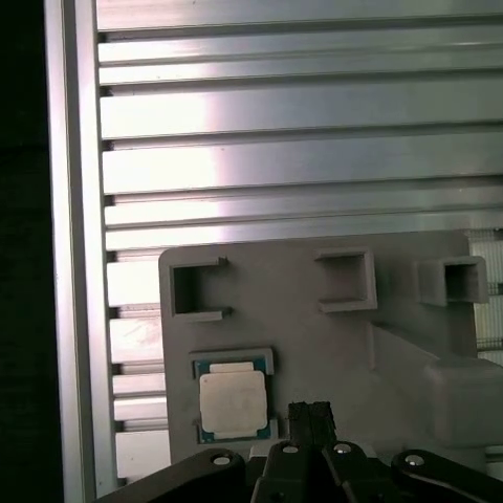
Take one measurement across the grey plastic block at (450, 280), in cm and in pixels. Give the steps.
Real size ≈ 4.6 cm
Edge pixels: (416, 284), (486, 277)
Size in the image = sqrt((486 - 416)^2 + (284 - 277)^2) = 70 px
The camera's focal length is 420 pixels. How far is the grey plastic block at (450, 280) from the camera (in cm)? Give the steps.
Depth = focal length * real size / size in the image = 420 * 4.6 / 70 = 27.6 cm
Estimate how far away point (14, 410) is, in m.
1.10
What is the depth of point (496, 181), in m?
0.30
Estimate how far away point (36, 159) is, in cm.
111.9
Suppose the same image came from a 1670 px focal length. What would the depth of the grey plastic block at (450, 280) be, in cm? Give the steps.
Depth = focal length * real size / size in the image = 1670 * 4.6 / 70 = 109.7 cm
